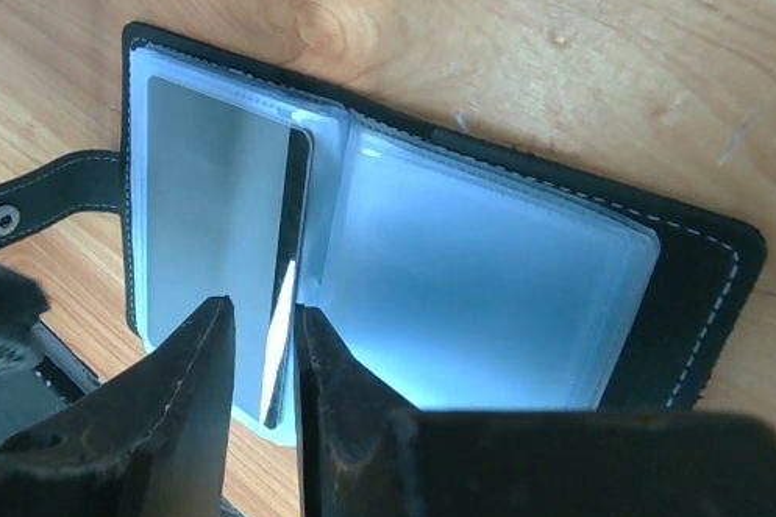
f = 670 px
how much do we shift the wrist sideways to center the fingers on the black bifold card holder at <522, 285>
Around 0.049 m to the right.
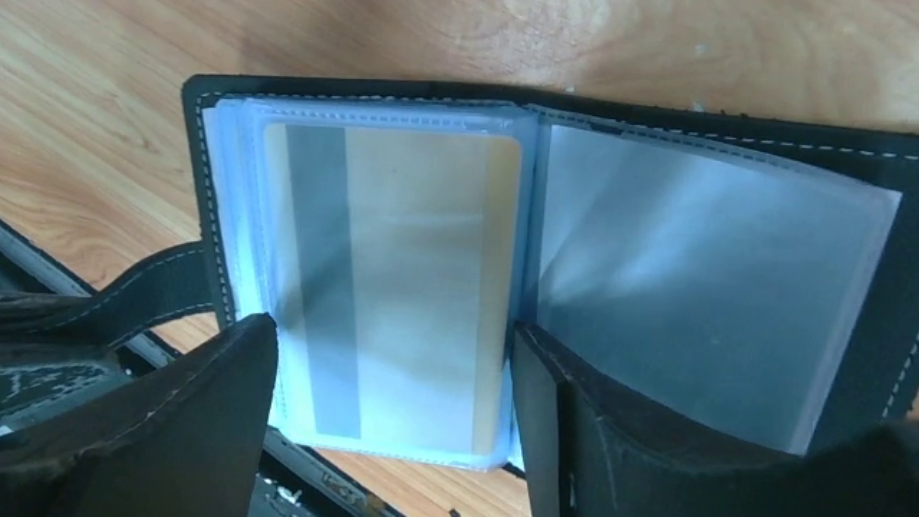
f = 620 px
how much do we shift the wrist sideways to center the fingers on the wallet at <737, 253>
Around 0.065 m to the right.
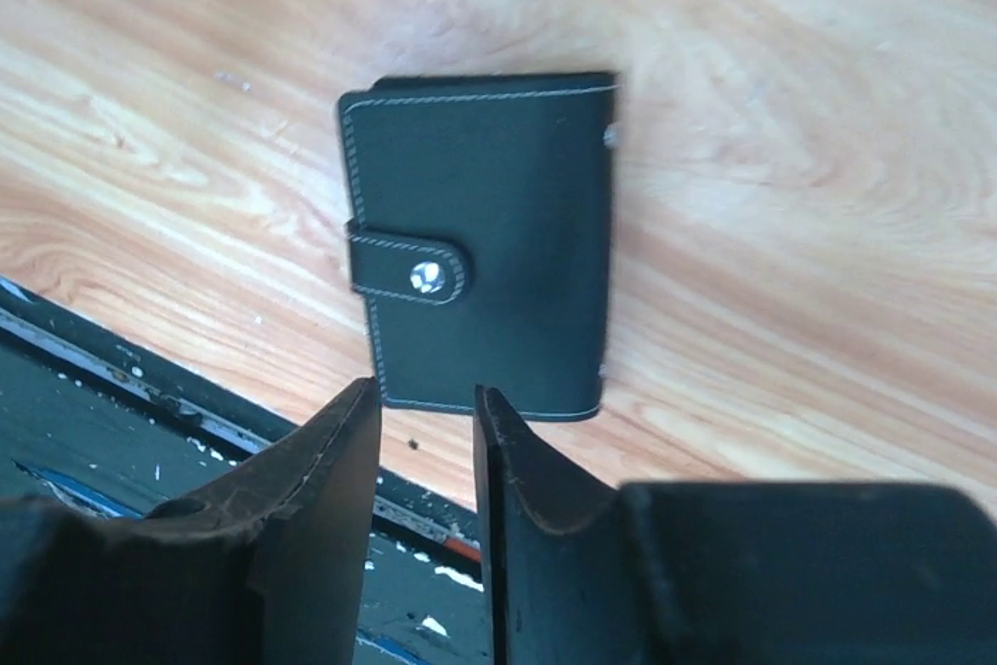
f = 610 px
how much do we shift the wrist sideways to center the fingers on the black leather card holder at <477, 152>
Around 0.014 m to the right.
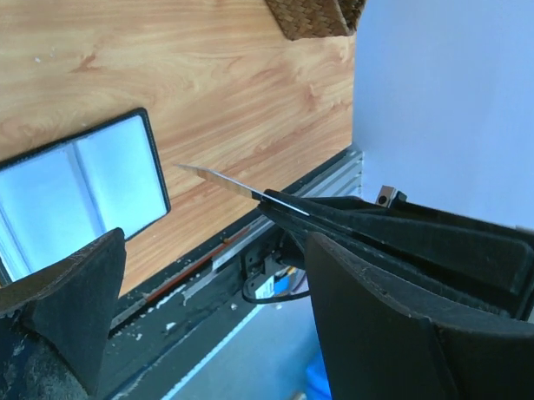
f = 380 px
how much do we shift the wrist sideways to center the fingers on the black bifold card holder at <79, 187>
Around 0.103 m to the left.
